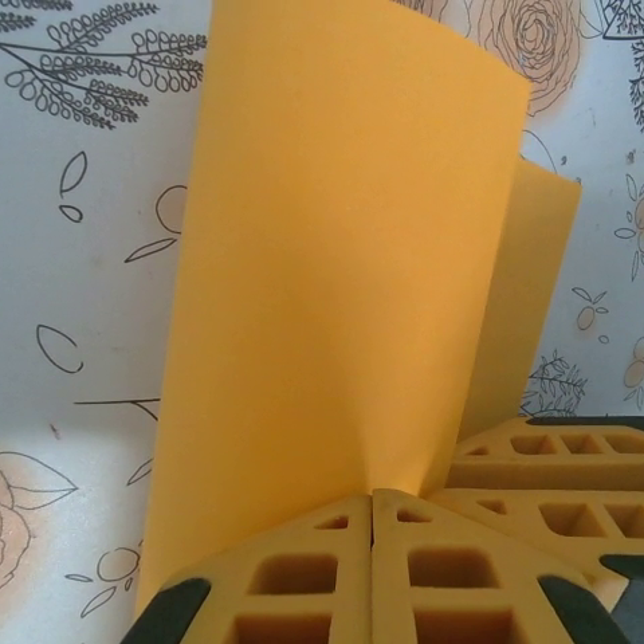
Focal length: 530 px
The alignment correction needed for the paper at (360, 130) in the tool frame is 0.2 centimeters to the left and 6.3 centimeters up.
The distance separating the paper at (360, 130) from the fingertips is 6.6 centimeters.
